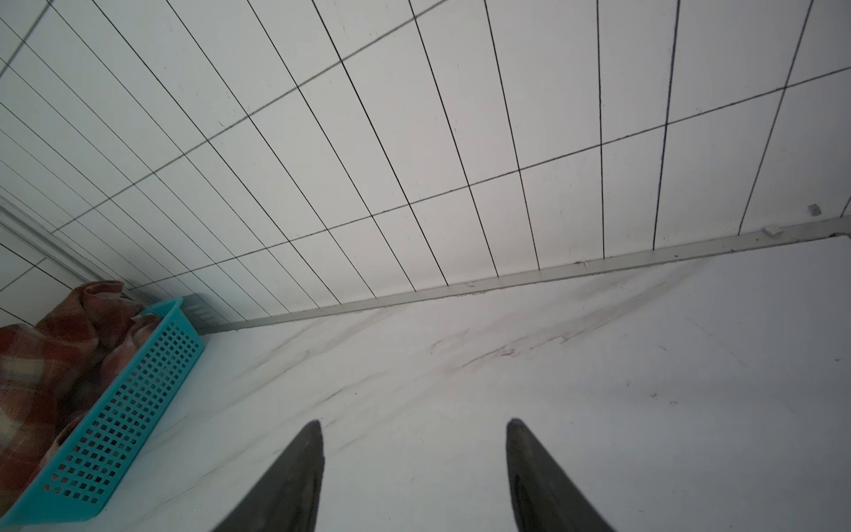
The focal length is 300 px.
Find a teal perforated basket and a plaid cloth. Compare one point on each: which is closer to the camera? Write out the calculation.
Teal perforated basket: pixel (69, 492), depth ~ 40.6 cm
Plaid cloth: pixel (66, 340), depth ~ 53.4 cm
Depths: 40.6 < 53.4
Answer: teal perforated basket
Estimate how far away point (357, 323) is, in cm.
47.2
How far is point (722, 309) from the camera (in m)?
0.273
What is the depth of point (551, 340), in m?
0.321
